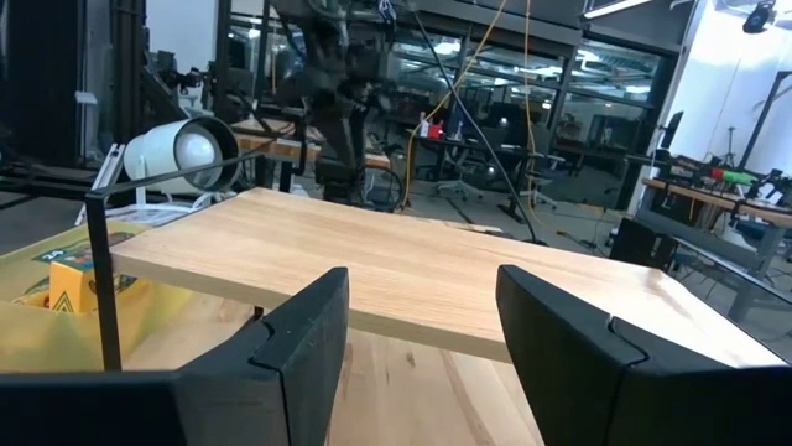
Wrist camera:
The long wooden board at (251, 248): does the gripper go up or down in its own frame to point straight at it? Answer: down
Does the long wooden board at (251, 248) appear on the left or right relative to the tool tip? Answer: left
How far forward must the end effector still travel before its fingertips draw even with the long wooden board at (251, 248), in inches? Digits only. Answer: 6.0
